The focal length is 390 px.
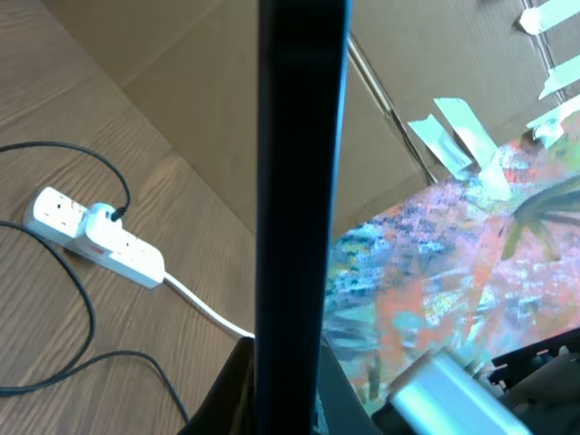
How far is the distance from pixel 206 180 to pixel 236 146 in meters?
0.116

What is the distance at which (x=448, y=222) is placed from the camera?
3.464 feet

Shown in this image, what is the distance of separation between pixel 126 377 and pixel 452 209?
0.865 m

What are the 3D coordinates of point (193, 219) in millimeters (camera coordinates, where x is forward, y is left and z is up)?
(806, 200, -4)

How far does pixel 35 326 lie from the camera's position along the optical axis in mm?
401

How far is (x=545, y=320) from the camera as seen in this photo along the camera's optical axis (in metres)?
1.259

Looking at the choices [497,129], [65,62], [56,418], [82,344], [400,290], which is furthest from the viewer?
[400,290]

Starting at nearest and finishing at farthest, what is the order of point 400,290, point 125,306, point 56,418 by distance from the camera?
point 56,418, point 125,306, point 400,290

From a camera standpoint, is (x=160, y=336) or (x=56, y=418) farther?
(x=160, y=336)

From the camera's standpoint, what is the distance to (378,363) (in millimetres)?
1341

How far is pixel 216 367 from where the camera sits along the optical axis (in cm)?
62.5

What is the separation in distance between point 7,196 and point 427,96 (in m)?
0.792

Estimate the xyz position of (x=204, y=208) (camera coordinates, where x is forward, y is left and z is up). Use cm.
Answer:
(86.8, 19.1, 2.0)

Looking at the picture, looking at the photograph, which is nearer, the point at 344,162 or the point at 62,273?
the point at 62,273

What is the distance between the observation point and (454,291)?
1.185m

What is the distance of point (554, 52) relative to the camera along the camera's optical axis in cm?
83.0

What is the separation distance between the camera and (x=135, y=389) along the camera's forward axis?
47.2cm

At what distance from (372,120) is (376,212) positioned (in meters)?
0.243

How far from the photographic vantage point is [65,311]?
0.442m

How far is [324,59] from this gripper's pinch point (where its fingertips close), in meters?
0.074

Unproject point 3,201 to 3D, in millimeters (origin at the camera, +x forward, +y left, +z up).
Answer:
(443, 340, 19)

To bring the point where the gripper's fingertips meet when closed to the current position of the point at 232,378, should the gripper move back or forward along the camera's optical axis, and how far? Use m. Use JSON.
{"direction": "back", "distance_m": 0.023}

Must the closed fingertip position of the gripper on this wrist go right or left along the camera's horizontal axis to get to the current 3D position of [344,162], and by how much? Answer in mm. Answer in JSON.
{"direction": "right", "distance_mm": 134}

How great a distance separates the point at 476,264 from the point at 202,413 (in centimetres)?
120.4

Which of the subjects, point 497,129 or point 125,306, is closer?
point 125,306

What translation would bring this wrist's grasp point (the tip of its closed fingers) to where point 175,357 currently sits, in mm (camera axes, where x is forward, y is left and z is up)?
(461, 159, -167)

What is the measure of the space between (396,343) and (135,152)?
1.001 metres
